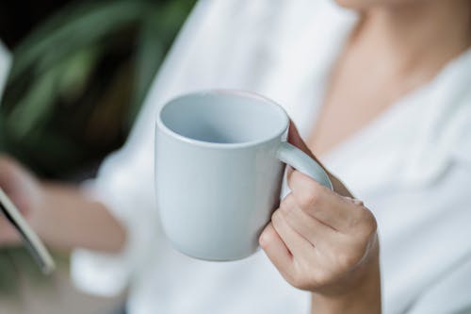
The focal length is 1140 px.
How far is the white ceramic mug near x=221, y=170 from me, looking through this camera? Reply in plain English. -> Maybe 27.1 inches.
